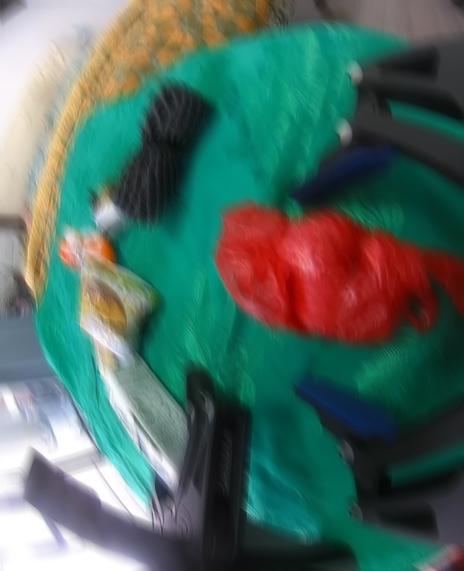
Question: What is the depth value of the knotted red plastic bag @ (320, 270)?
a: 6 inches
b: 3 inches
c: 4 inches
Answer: b

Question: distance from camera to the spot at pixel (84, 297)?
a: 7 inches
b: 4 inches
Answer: a

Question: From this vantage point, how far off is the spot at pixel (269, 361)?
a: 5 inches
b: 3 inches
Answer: a

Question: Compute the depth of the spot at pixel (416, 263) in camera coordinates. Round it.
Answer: 2 inches

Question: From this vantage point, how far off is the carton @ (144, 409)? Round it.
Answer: 6 inches

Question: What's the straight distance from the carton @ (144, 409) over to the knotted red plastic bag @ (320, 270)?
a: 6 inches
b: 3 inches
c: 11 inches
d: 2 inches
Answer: a

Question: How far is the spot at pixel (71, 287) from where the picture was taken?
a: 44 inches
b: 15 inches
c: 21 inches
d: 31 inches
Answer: b

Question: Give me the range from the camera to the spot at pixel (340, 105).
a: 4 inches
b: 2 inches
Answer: a

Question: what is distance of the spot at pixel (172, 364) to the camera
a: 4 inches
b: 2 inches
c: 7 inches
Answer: c

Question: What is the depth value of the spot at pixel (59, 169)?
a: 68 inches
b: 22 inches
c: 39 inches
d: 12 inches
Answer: b

